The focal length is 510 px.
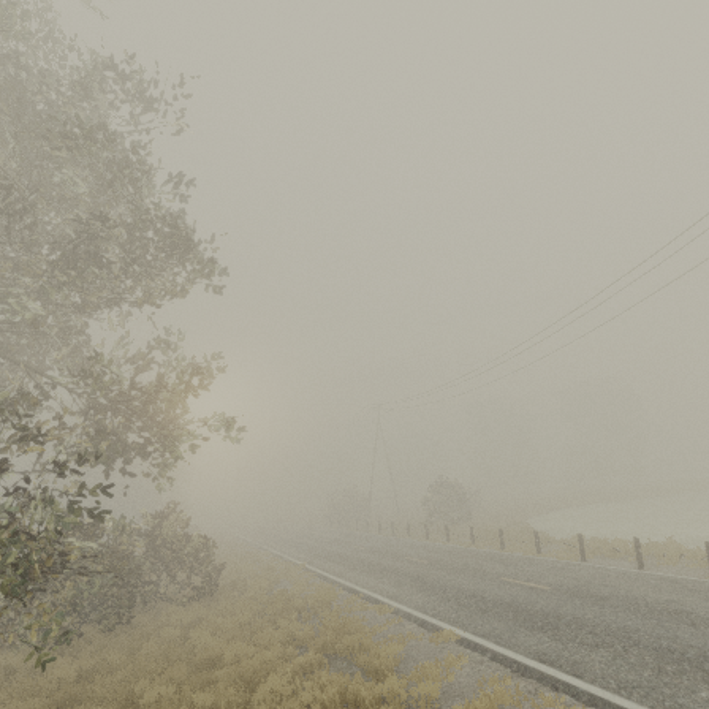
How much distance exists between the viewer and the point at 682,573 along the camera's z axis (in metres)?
13.8

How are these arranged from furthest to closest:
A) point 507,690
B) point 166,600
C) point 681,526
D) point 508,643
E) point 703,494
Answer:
point 703,494 → point 681,526 → point 166,600 → point 508,643 → point 507,690

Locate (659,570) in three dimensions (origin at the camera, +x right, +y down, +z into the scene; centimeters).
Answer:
(970, 689, 1454)

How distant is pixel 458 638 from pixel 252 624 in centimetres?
607

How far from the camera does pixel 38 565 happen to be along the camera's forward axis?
8.09 metres

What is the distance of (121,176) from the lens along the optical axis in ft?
39.3

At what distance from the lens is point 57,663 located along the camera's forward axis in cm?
1138

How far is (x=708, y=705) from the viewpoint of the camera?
589cm

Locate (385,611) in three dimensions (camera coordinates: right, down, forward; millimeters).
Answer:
(884, 7214, 13356)

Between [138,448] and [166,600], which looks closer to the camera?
[138,448]

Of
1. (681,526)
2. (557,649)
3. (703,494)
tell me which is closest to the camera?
(557,649)

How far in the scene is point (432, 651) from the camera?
9.97 m

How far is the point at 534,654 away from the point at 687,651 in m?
2.58

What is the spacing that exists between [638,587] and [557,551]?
332 inches

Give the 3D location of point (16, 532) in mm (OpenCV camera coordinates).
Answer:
(-4951, 2697, 7772)

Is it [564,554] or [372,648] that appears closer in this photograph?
[372,648]

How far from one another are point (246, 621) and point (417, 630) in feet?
15.7

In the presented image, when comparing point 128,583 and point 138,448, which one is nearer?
point 138,448

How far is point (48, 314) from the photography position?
12495 mm

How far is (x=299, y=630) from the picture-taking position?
1292cm

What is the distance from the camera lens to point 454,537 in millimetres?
28295
